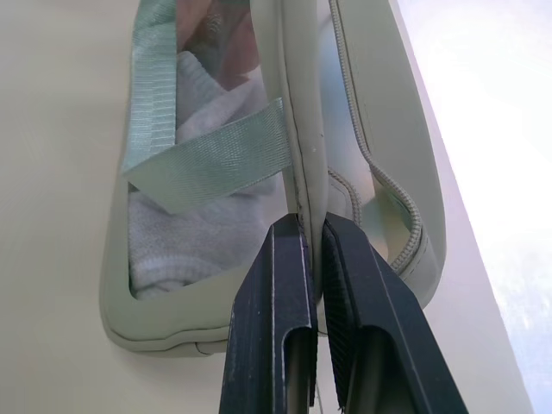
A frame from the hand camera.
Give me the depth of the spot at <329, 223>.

Its depth is about 8.2 cm.

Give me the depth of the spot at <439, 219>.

Its depth is about 11.1 cm.

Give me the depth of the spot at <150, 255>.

Its depth is about 15.4 cm.

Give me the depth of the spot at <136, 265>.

Its depth is about 15.3 cm.

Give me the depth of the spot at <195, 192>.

Its depth is about 13.2 cm.

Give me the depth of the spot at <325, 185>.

Its depth is about 8.6 cm.

